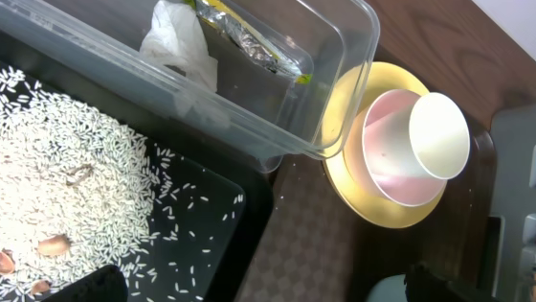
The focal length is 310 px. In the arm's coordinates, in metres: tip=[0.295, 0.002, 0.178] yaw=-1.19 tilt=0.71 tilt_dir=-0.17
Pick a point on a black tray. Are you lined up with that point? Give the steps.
Black tray: pixel (224, 247)
Where the gripper would land if lowered vertically: (171, 236)
Error right in the picture ≈ 0.046 m
Error up in the picture ≈ -0.011 m
Picture right, in the arm's axes = (cos(yaw), sin(yaw)) = (cos(-1.19), sin(-1.19)) = (0.372, -0.928)
Picture up, in the arm's axes = (-sin(yaw), cos(yaw)) = (0.928, 0.372)
Move = error right × picture right + error up × picture up = 0.046 × (0.372, -0.928) + (-0.011) × (0.928, 0.372) = (0.007, -0.047) m
Target = tip + move = (0.295, 0.002) + (0.007, -0.047) = (0.302, -0.045) m
Distance to move = √(0.007² + (-0.047)²) = 0.048 m
Lined up (within 0.02 m)? 0.048 ≥ 0.02, so no
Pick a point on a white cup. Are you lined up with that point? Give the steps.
White cup: pixel (438, 136)
Where the gripper would land if lowered vertically: (171, 236)
Error right in the picture ≈ 0.221 m
Error up in the picture ≈ 0.091 m
Picture right, in the arm's axes = (cos(yaw), sin(yaw)) = (cos(-1.19), sin(-1.19)) = (0.372, -0.928)
Picture up, in the arm's axes = (-sin(yaw), cos(yaw)) = (0.928, 0.372)
Move = error right × picture right + error up × picture up = 0.221 × (0.372, -0.928) + 0.091 × (0.928, 0.372) = (0.167, -0.171) m
Target = tip + move = (0.295, 0.002) + (0.167, -0.171) = (0.462, -0.169) m
Distance to move = √(0.167² + (-0.171)²) = 0.239 m
Lined up (within 0.02 m)? 0.239 ≥ 0.02, so no
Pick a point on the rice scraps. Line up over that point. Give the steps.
Rice scraps: pixel (61, 190)
Where the gripper would land if lowered vertically: (171, 236)
Error right in the picture ≈ -0.083 m
Error up in the picture ≈ 0.034 m
Picture right, in the arm's axes = (cos(yaw), sin(yaw)) = (cos(-1.19), sin(-1.19)) = (0.372, -0.928)
Picture up, in the arm's axes = (-sin(yaw), cos(yaw)) = (0.928, 0.372)
Move = error right × picture right + error up × picture up = -0.083 × (0.372, -0.928) + 0.034 × (0.928, 0.372) = (0.001, 0.090) m
Target = tip + move = (0.295, 0.002) + (0.001, 0.090) = (0.296, 0.092) m
Distance to move = √(0.001² + 0.090²) = 0.090 m
Lined up already (within 0.02 m)? 0.090 ≥ 0.02, so no
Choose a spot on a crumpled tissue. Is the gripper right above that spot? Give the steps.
Crumpled tissue: pixel (177, 47)
Where the gripper would land if lowered vertically: (171, 236)
Error right in the picture ≈ -0.008 m
Error up in the picture ≈ 0.153 m
Picture right, in the arm's axes = (cos(yaw), sin(yaw)) = (cos(-1.19), sin(-1.19)) = (0.372, -0.928)
Picture up, in the arm's axes = (-sin(yaw), cos(yaw)) = (0.928, 0.372)
Move = error right × picture right + error up × picture up = -0.008 × (0.372, -0.928) + 0.153 × (0.928, 0.372) = (0.139, 0.064) m
Target = tip + move = (0.295, 0.002) + (0.139, 0.064) = (0.434, 0.066) m
Distance to move = √(0.139² + 0.064²) = 0.153 m
Lined up (within 0.02 m)? 0.153 ≥ 0.02, so no
